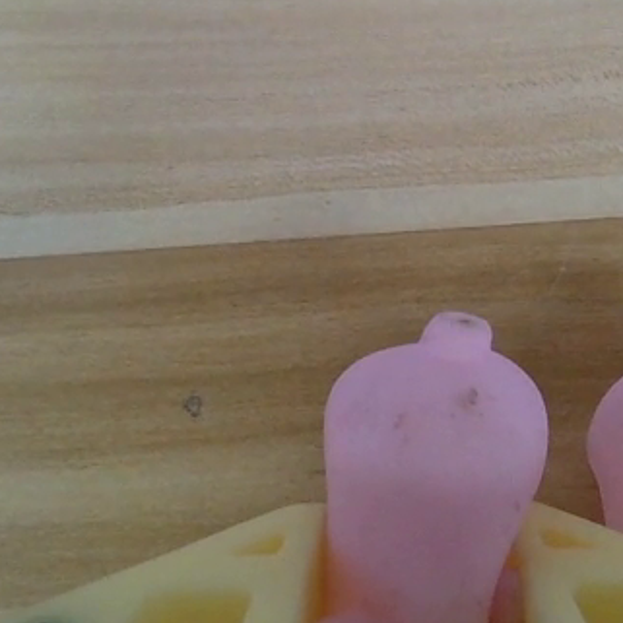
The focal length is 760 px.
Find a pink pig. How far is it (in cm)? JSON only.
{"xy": [431, 457], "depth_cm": 7.7}
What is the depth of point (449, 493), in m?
0.076
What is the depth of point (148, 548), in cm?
11.5
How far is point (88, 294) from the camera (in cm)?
13.6
